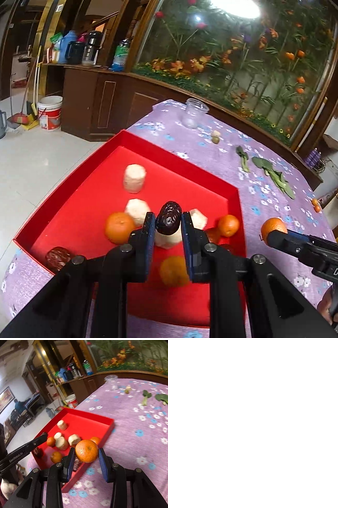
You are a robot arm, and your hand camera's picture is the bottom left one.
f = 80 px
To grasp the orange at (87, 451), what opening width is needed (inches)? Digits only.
1.3
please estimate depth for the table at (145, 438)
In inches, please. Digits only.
6.7
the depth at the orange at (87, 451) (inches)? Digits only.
4.2
